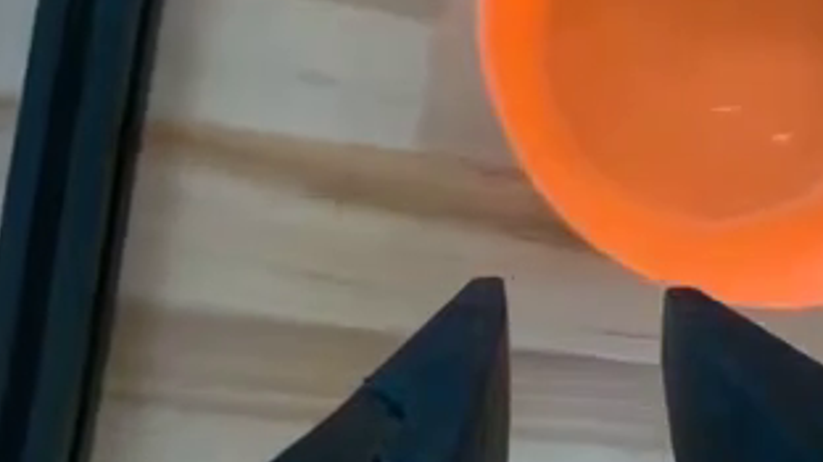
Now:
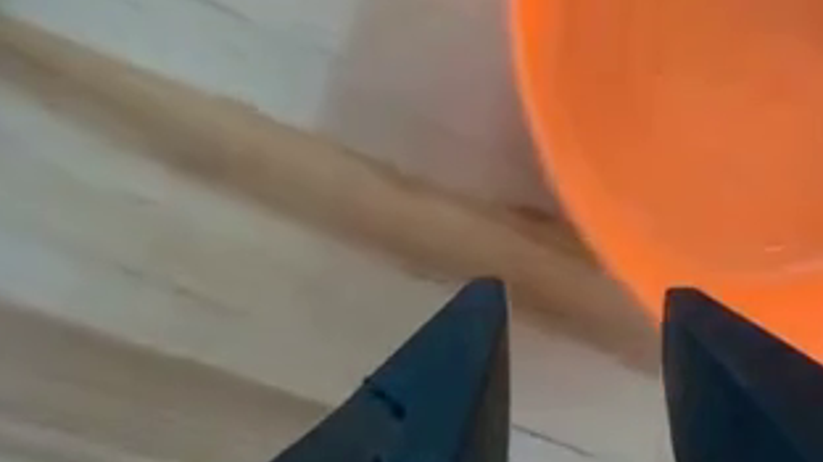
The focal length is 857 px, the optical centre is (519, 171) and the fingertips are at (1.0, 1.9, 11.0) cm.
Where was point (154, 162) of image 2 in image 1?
[316, 198]
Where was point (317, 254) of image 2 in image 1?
[441, 238]
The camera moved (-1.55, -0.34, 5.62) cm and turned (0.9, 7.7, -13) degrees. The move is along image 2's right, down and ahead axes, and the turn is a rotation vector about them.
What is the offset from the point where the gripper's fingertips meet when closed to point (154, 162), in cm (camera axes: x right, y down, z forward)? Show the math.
In image 1: (316, 198)
Lens distortion: small
Without the rotation = (316, 198) rotated by (-0.9, -7.7, 13) degrees = (188, 151)
Parallax in x = 188 - 154 = 34 px
Pixels from centre = 188 - 519 = -331 px
Depth = (focal length * move right - pixels from centre * move ahead) / parallax = (857 * (-1.55) - (-331) * 5.62) / 34 = (-1328.35 - (-1860.22)) / 34 = 531.87 / 34 = 15.6 cm
Right of the camera = (x - centre x) * depth / focal length = (154 - 519) * 15.6 / 857 = -6.6 cm
Down from the camera = (y - centre y) * depth / focal length = (162 - 171) * 15.6 / 857 = -0.2 cm
From the fingertips = (right, down, depth) - fingertips = (-6.6, -0.2, 15.6) - (1.0, 1.9, 11.0) = (-7.6, -2.1, 4.6) cm
Between the fingers? no
